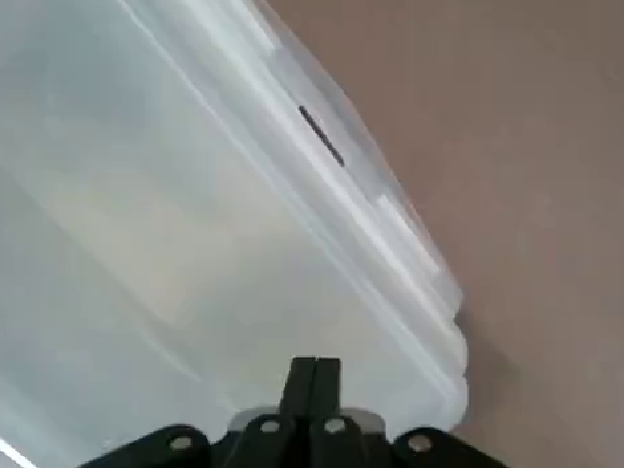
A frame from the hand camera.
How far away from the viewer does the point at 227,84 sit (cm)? 14.6
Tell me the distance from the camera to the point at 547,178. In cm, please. 28.7
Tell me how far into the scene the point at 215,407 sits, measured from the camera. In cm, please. 31.8
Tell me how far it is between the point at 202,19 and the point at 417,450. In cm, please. 11.9
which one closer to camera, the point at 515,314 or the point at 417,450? point at 417,450
